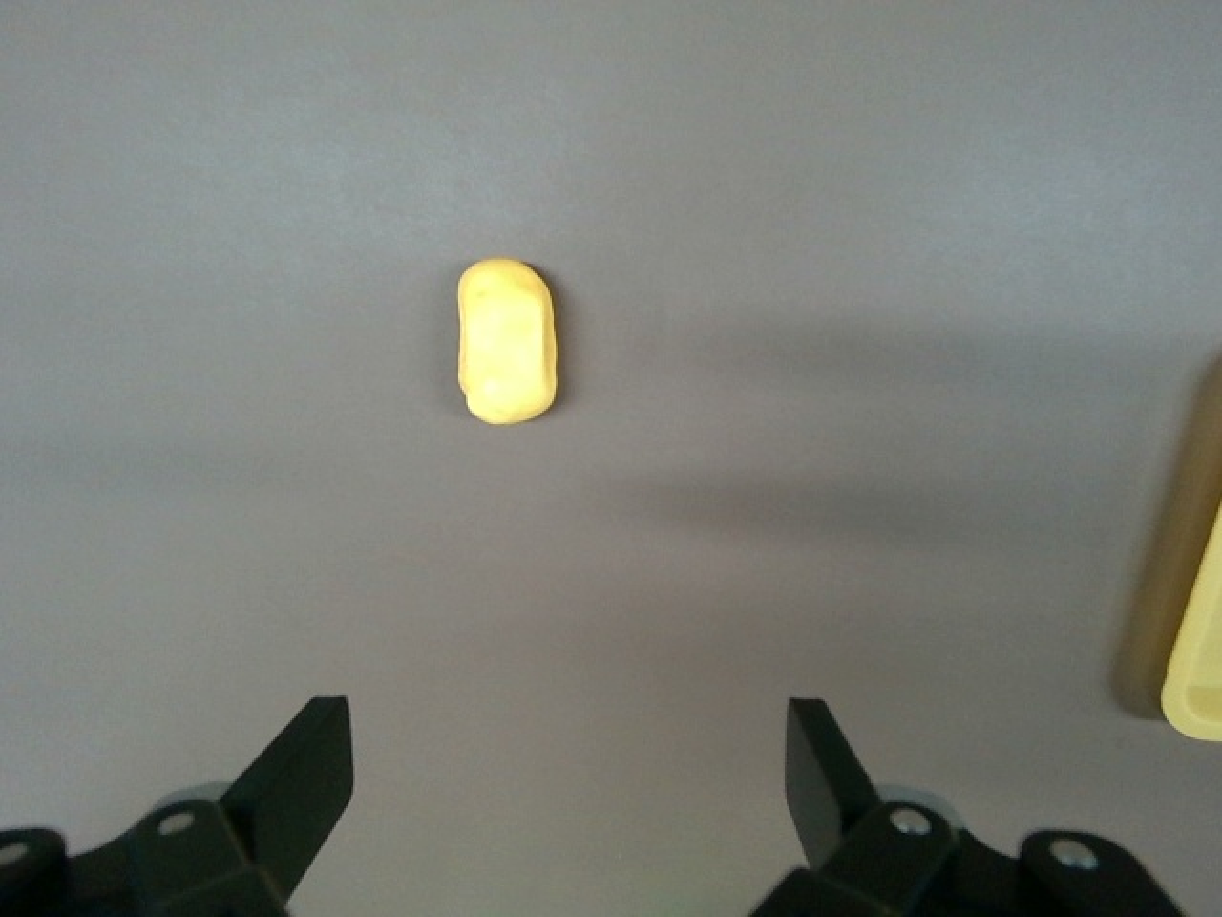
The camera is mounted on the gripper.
narrower than 4 cm, the potato located at <508, 342>? -> no
How much does the potato located at <508, 342> measure along its longest side? (in cm) -> approximately 8.9 cm
Could you estimate how far the potato located at <508, 342> is from the camera? (in cm) -> approximately 39.4 cm
Along the viewing direction, how far away is the tray located at <1194, 631>? (in cm) -> approximately 44.7 cm
